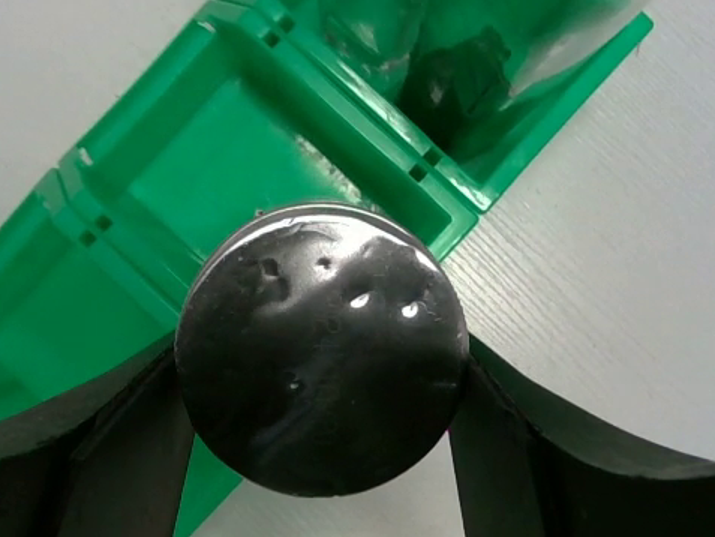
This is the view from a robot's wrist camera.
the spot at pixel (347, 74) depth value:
262mm
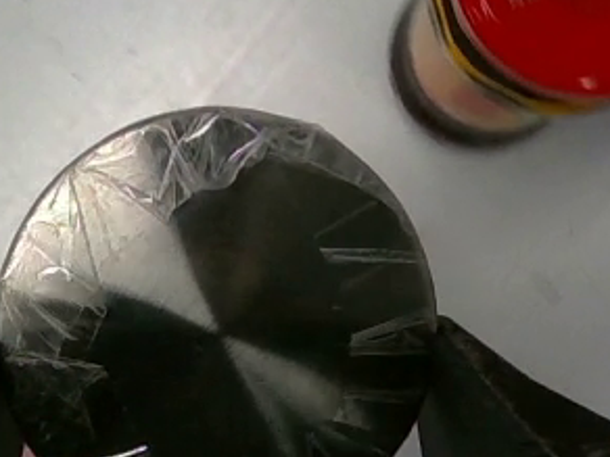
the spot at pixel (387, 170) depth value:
314mm
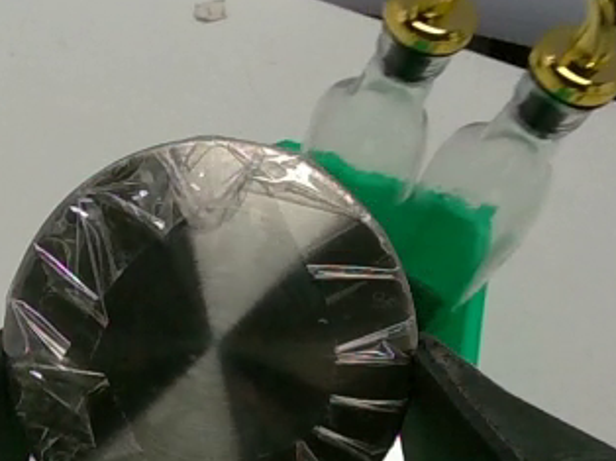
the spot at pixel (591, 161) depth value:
636mm
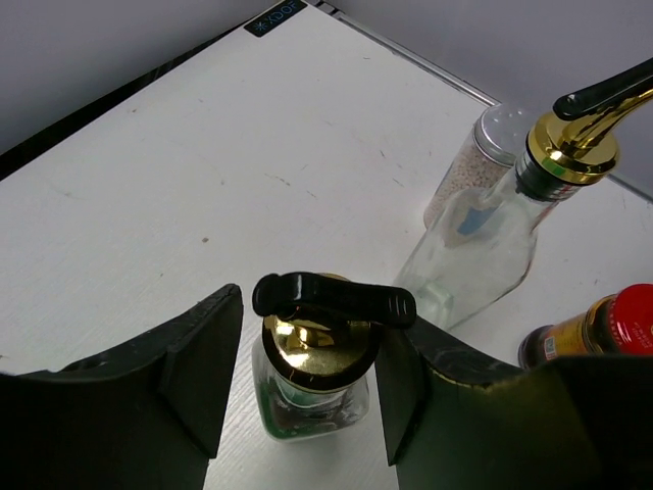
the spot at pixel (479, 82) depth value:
601mm
